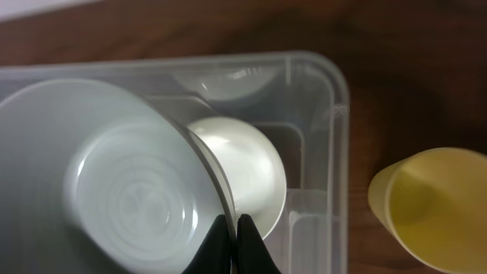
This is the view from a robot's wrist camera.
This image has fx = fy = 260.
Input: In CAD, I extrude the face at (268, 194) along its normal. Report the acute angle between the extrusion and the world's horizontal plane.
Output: roughly 85°
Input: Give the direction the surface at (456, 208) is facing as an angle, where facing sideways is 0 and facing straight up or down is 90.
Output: roughly 1°
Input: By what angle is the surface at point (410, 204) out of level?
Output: roughly 13°
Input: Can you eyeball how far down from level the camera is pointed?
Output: roughly 77°
